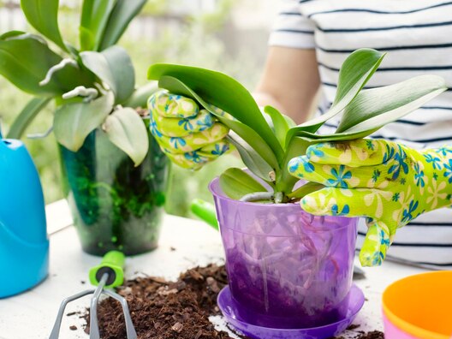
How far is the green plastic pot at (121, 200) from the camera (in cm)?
85.8
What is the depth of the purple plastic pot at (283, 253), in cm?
61.6
